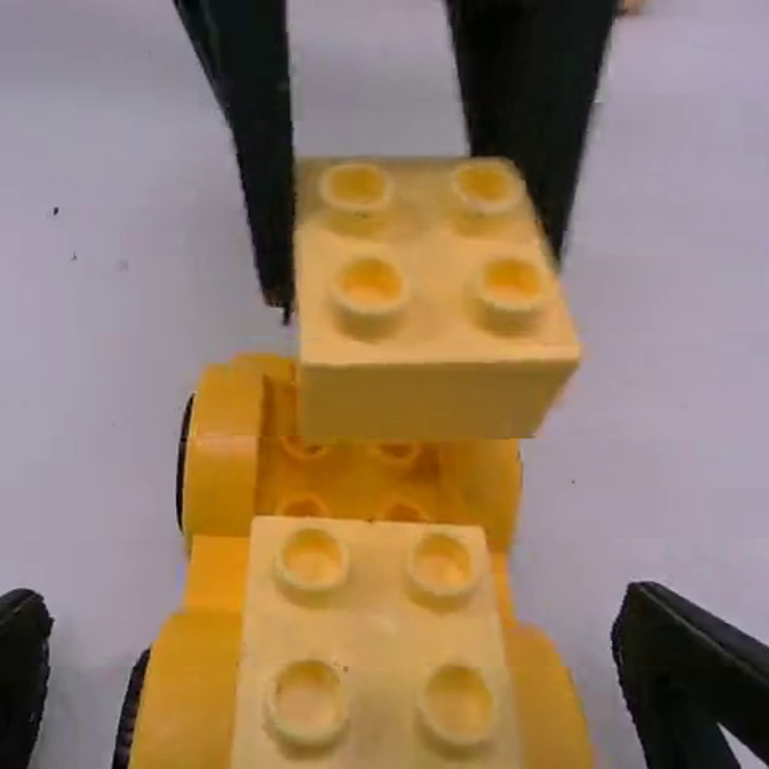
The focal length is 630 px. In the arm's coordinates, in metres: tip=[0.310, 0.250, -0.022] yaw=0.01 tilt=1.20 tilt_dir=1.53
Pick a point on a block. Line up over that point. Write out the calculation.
Block: pixel (438, 335)
Where the gripper would land: (336, 622)
Error right in the image ≈ 0.006 m
Error up in the image ≈ 0.014 m
Image right, in the arm's axes = (cos(yaw), sin(yaw)) = (cos(0.01), sin(0.01)) = (1.000, 0.010)
Image up, in the arm's axes = (-sin(yaw), cos(yaw)) = (-0.010, 1.000)
Move = error right · image right + error up · image up = 0.006 · (1.000, 0.010) + 0.014 · (-0.010, 1.000) = (0.006, 0.014) m
New position = tip + move = (0.310, 0.250) + (0.006, 0.014) = (0.316, 0.264) m
Length of the move = √(0.006² + 0.014²) = 0.015 m
Lined up before the move (within 0.02 m)? 0.015 < 0.02, so yes
